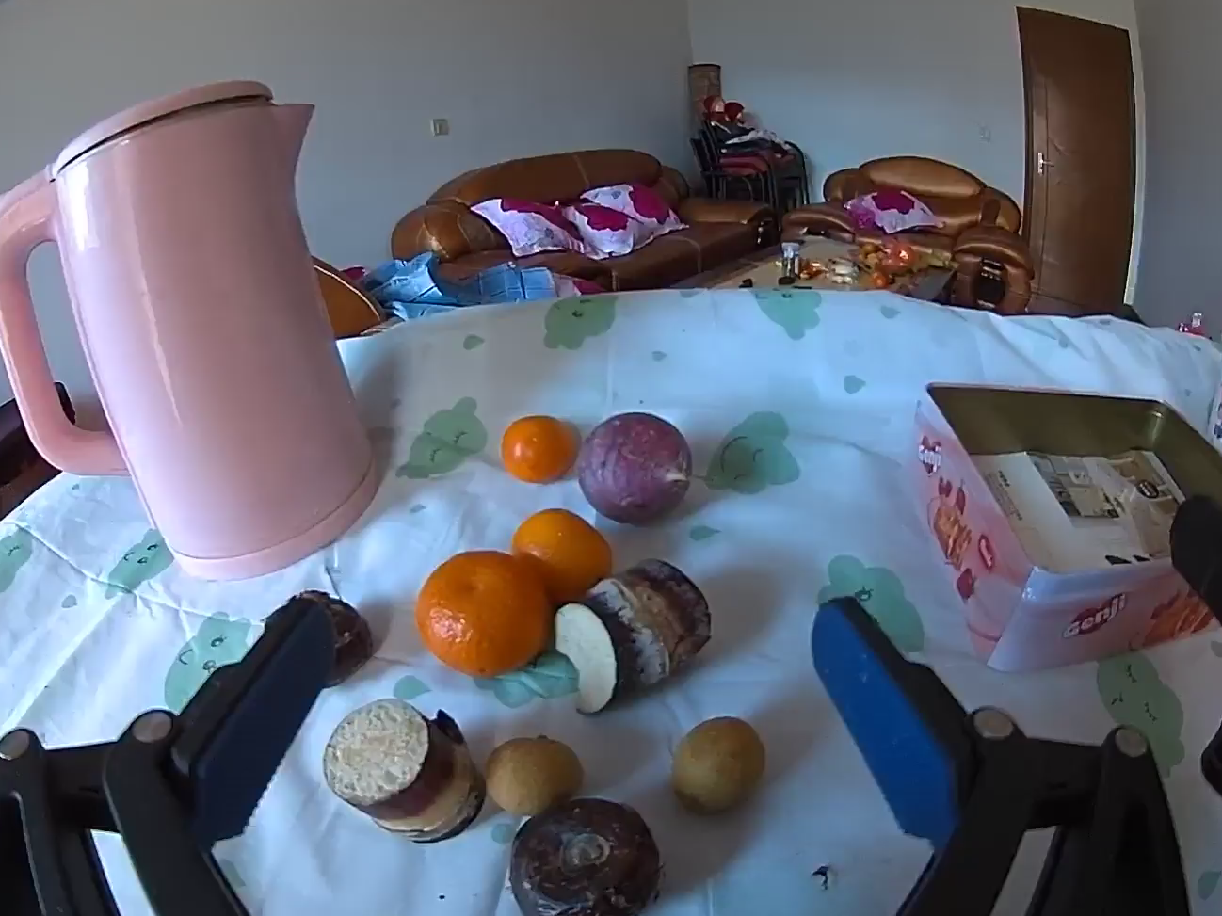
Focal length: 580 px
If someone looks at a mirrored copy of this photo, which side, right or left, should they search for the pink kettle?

right

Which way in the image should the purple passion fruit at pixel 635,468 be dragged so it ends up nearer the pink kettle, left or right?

left

